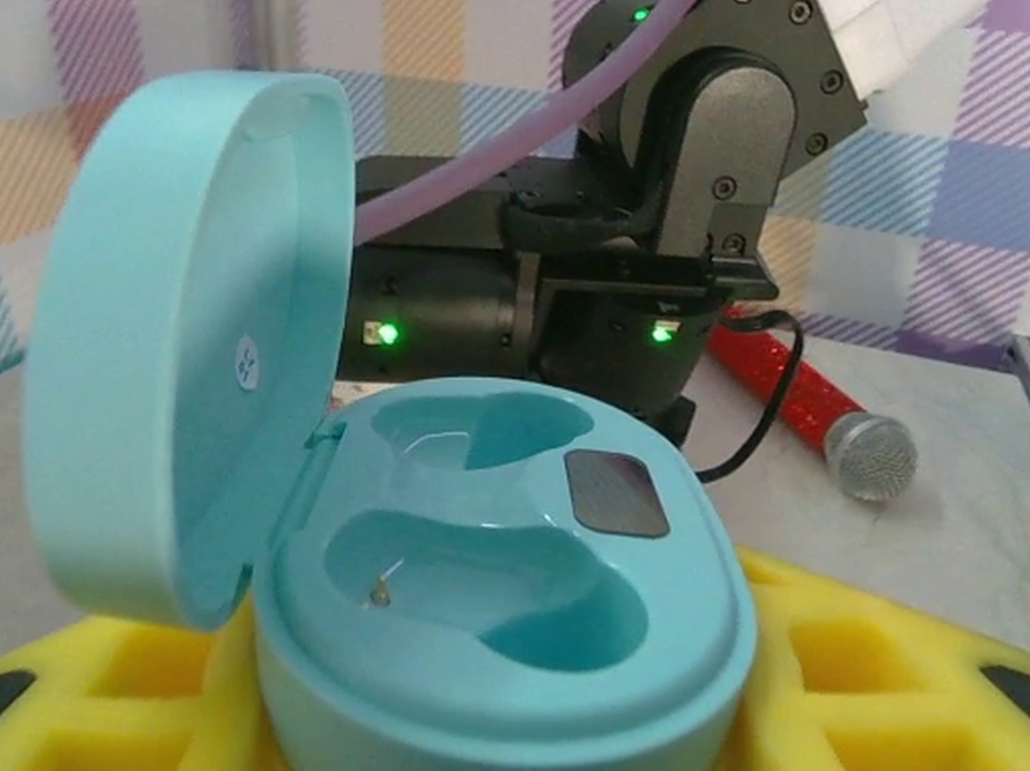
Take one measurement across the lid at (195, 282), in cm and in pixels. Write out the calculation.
Actual size ≈ 3.9 cm
Edges: (139, 617), (230, 74)
Size in the image = √((230 − 139)² + (617 − 74)²) = 551 px
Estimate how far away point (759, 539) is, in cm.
44.8
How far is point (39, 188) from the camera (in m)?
0.613
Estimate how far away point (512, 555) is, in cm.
6.9
